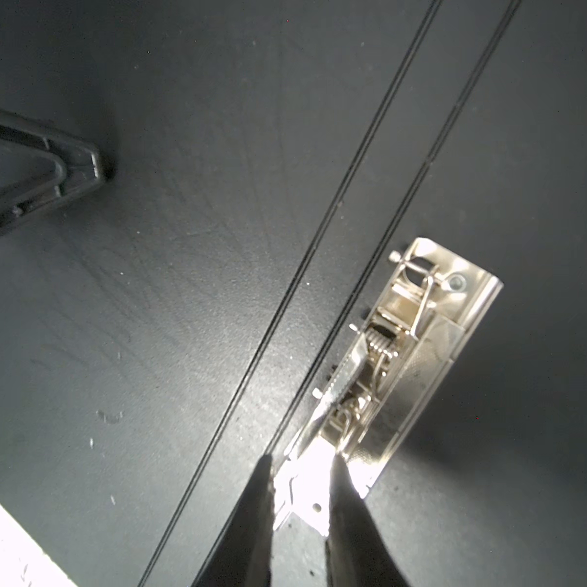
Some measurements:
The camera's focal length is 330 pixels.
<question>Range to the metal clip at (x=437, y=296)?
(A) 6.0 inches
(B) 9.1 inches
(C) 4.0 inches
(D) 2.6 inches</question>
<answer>C</answer>
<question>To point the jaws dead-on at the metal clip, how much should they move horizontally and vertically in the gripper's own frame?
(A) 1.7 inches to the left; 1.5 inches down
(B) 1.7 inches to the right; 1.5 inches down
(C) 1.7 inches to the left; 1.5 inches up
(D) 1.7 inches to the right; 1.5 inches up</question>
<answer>D</answer>
